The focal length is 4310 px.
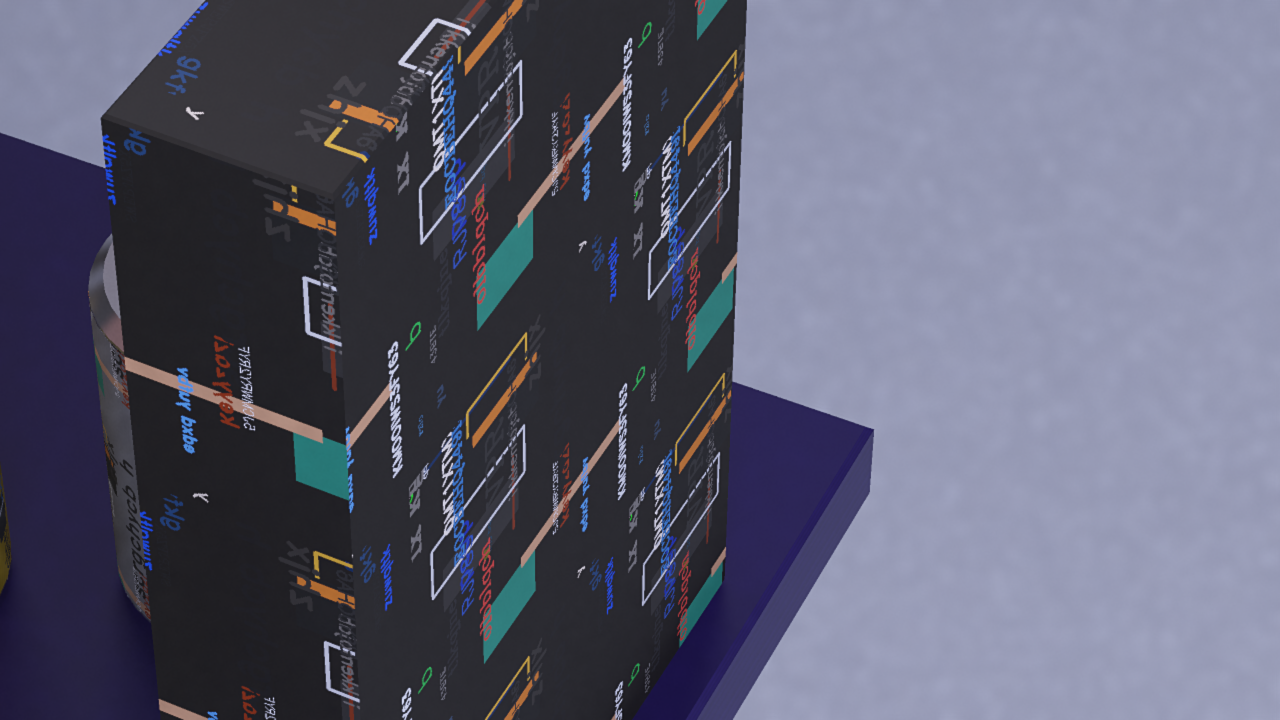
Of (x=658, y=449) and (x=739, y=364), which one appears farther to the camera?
(x=739, y=364)

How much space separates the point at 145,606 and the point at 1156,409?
1.365 metres

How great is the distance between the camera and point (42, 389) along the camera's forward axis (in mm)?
1225

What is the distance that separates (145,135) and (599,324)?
0.183m

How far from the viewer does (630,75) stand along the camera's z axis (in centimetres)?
97.3

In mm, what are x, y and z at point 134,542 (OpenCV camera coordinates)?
(-133, 48, 1139)

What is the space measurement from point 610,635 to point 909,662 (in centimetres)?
122.7

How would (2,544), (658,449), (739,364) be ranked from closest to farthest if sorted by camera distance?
(658,449) → (2,544) → (739,364)

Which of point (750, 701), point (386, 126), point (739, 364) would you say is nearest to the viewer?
point (386, 126)

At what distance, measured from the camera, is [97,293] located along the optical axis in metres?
1.097

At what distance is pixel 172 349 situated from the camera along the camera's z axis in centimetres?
89.5

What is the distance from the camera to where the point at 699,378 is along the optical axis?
109.5 centimetres

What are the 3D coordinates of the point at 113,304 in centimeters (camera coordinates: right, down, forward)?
(-13.3, -1.4, 109.2)

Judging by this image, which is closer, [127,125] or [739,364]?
[127,125]

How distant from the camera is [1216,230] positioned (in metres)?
2.558

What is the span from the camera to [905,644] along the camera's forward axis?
2.321 metres

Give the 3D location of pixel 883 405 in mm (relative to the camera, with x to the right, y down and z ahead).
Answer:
(138, 26, 2450)

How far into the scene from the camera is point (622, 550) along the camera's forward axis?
1.083 metres

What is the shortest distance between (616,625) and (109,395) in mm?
143

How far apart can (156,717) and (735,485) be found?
0.581 ft

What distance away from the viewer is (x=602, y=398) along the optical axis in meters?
1.030

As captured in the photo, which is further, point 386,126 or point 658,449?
point 658,449

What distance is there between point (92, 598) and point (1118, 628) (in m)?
1.234
